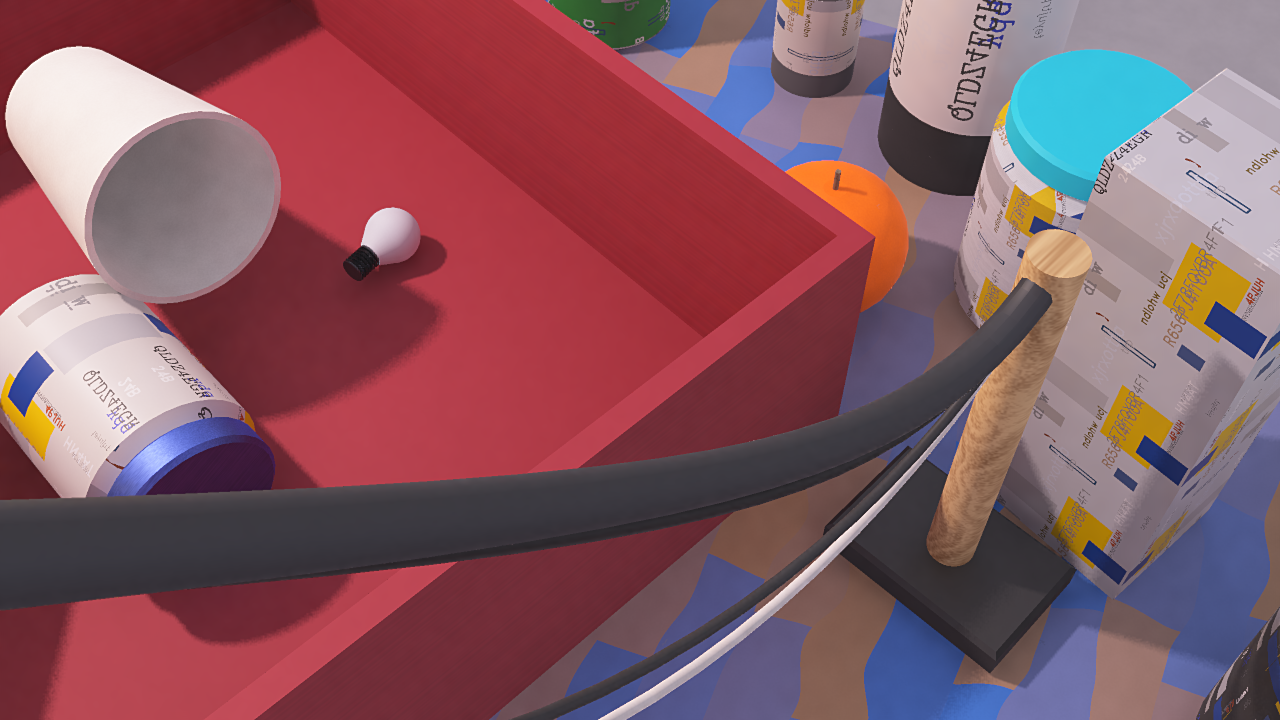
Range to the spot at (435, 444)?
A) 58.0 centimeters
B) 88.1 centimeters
A
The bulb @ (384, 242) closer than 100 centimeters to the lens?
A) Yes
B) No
A
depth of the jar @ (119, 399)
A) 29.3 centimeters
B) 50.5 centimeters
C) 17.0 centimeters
B
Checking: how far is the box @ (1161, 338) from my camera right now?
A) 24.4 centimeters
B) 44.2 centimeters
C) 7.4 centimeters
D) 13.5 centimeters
B
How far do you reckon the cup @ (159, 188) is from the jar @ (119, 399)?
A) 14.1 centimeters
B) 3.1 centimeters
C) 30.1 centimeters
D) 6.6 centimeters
A
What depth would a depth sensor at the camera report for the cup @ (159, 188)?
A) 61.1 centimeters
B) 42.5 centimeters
A
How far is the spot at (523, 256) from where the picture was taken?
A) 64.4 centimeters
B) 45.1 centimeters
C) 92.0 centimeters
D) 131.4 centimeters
A
